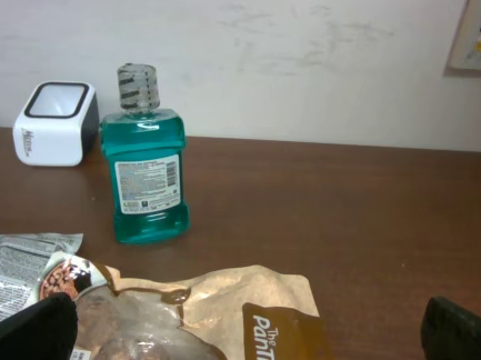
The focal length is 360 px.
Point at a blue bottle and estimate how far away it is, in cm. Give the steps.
Location: (143, 141)
Opposite edges: (105, 154), (182, 151)
Size in pixels = √((182 - 105)² + (154 - 151)²) = 77 px
Physical size ≈ 6.8 cm
Depth = focal length × physical size / size in pixels = 360 × 6.8 / 77 = 31.8 cm
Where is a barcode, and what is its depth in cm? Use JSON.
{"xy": [170, 165], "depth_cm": 34.4}
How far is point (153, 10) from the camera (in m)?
0.54
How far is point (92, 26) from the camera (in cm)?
54.6
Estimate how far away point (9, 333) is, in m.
0.07
